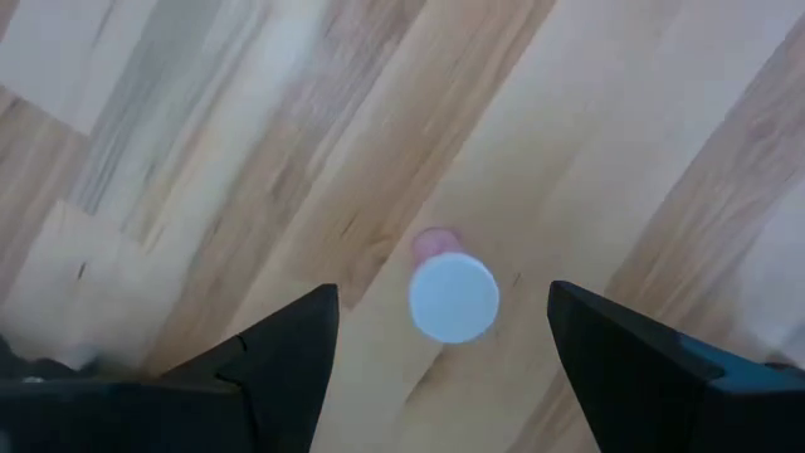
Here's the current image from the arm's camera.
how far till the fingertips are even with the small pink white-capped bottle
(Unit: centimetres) approx. 1.0 centimeters
